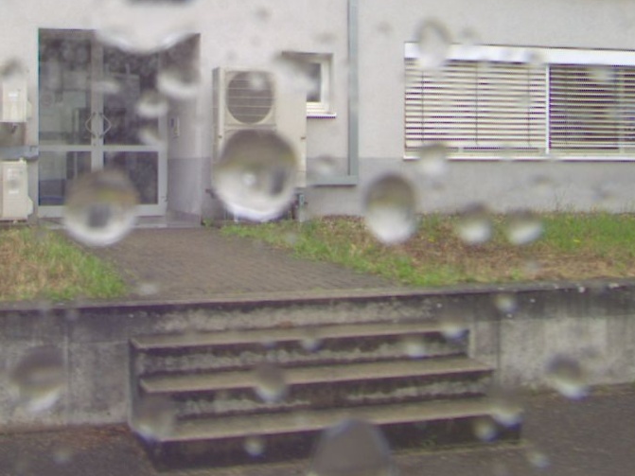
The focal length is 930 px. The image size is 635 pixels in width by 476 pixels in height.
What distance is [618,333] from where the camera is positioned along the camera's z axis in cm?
644

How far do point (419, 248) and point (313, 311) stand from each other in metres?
3.15

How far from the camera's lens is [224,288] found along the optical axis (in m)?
5.91

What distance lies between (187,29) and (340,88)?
2057mm

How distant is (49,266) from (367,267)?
2.32 m

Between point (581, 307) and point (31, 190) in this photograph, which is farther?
point (31, 190)

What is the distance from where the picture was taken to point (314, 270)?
23.0ft

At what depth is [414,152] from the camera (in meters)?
12.1

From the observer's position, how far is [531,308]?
6168mm

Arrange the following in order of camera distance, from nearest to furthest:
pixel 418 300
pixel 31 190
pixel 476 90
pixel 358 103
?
pixel 418 300
pixel 31 190
pixel 358 103
pixel 476 90

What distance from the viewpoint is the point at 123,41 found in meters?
12.1

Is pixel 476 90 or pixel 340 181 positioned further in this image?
pixel 476 90

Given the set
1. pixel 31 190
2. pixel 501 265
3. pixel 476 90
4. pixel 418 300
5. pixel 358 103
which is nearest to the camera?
pixel 418 300

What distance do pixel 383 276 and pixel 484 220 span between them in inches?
157

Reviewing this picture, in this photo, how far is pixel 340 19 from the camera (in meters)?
11.4

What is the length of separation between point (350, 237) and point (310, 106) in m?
2.57

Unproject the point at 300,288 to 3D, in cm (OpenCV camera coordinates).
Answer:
(-12, 31, 605)

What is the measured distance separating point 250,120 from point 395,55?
7.55 ft

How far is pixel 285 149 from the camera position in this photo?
1069cm

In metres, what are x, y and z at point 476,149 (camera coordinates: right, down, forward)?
(2.03, -1.11, 12.50)

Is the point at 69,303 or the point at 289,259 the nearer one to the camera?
the point at 69,303

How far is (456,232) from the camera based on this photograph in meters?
9.86

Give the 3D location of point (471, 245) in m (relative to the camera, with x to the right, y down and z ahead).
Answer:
(1.37, 0.05, 8.85)
